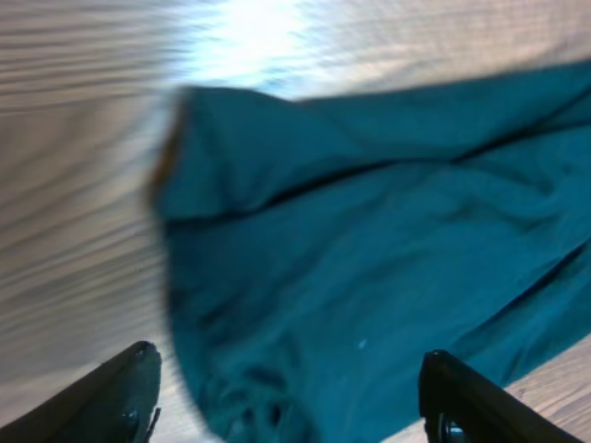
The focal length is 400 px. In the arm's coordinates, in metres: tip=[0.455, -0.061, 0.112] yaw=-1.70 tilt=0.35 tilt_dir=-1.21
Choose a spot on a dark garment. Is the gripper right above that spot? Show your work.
Dark garment: at (410, 222)
Going straight down, the gripper lands at: (225, 231)
Offset right in the image ≈ 0.095 m
Offset up in the image ≈ 0.000 m
Image right, in the arm's axes = (cos(yaw), sin(yaw)) = (cos(-1.70), sin(-1.70)) = (-0.129, -0.992)
Image up, in the arm's axes = (-sin(yaw), cos(yaw)) = (0.992, -0.129)
Move = offset right · image right + offset up · image up = 0.095 · (-0.129, -0.992) + 0.000 · (0.992, -0.129) = (-0.012, -0.094) m
Target = tip + move = (0.455, -0.061) + (-0.012, -0.094) = (0.443, -0.155) m
Length of the move = √((-0.012)² + (-0.094)²) = 0.095 m
Lined up (within 0.02 m)? 0.095 ≥ 0.02, so no
